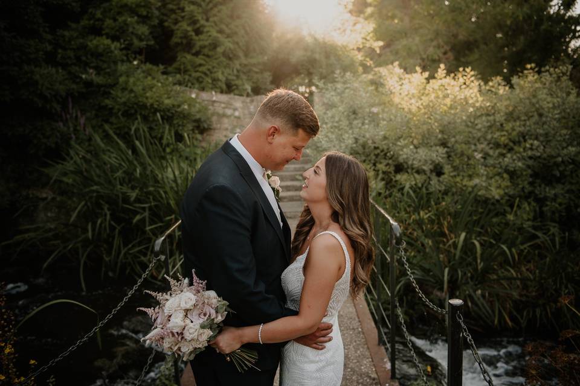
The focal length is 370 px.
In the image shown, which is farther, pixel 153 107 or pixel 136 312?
pixel 153 107

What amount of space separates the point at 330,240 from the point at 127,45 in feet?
30.3

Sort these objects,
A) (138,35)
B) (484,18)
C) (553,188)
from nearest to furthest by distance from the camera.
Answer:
(553,188), (138,35), (484,18)

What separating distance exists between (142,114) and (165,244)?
5.87 m

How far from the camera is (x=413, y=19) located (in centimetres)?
1430

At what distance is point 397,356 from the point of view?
4332 mm

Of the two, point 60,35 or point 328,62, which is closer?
point 60,35

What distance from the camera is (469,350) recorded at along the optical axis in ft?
15.0

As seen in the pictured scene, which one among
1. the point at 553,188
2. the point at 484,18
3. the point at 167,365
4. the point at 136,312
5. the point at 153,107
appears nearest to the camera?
the point at 167,365

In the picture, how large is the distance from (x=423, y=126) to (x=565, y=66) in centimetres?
314

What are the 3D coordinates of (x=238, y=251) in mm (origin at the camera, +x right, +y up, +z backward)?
(-200, -229, -1466)

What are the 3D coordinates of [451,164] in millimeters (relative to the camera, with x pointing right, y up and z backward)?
(2714, 472, -6277)

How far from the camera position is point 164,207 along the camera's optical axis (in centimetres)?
536

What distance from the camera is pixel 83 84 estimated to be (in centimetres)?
771

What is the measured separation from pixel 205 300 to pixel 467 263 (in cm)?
412

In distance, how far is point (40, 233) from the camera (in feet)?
19.7

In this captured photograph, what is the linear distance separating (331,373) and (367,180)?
3.44ft

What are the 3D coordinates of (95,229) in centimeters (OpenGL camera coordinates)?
(-286, -54, -550)

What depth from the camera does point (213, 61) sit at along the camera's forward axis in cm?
1015

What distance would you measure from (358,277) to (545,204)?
5.74 m

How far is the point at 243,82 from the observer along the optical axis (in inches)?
425

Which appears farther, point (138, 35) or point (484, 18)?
point (484, 18)

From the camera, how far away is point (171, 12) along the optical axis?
1029cm
